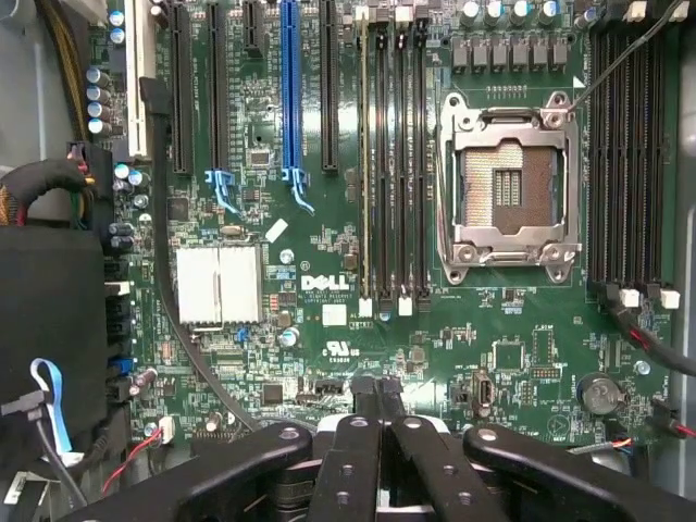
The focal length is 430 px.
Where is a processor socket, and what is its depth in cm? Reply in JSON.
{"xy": [506, 187], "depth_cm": 23.2}
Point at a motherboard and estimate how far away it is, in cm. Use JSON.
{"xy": [393, 207], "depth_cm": 23.4}
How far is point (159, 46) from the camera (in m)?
0.237
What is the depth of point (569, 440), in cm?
23.9
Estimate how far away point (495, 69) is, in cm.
22.8
